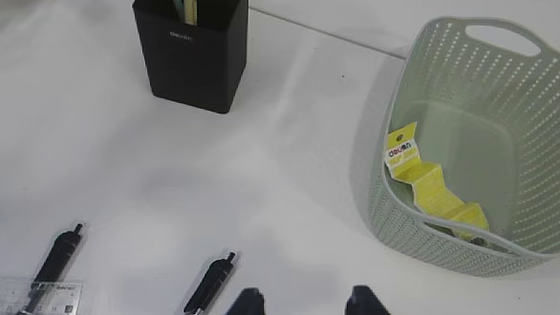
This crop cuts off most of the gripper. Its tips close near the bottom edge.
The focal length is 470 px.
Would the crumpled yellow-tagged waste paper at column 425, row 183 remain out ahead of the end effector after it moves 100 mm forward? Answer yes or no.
Yes
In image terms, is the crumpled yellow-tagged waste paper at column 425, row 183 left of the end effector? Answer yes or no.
No
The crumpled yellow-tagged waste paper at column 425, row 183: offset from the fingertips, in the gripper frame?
Right by 115 mm / down by 85 mm / forward by 288 mm
